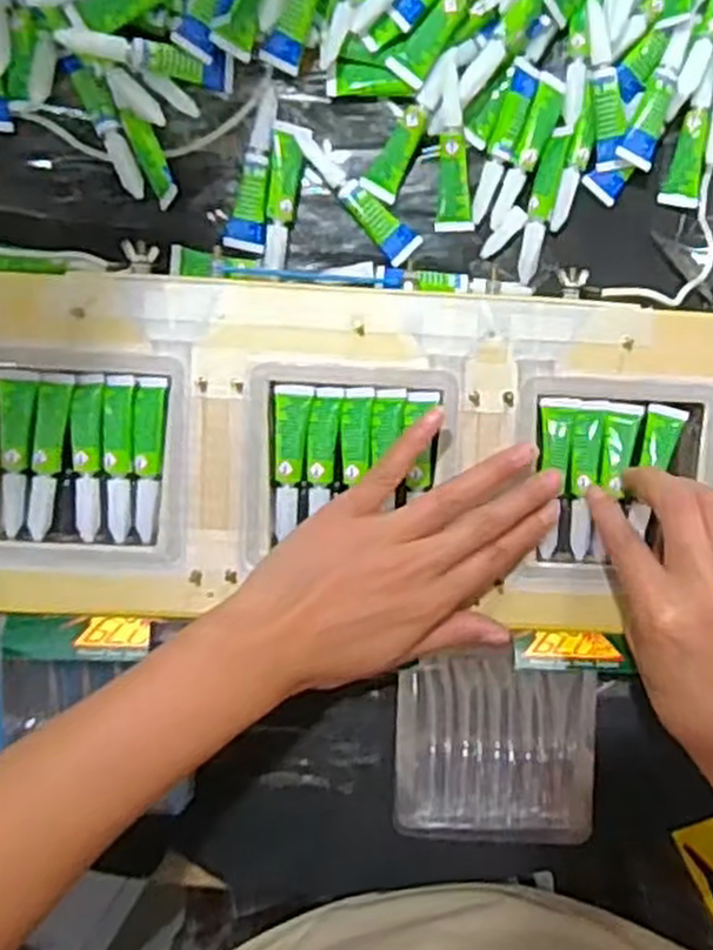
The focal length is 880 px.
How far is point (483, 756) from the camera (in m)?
0.457
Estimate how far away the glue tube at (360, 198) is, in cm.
46.5
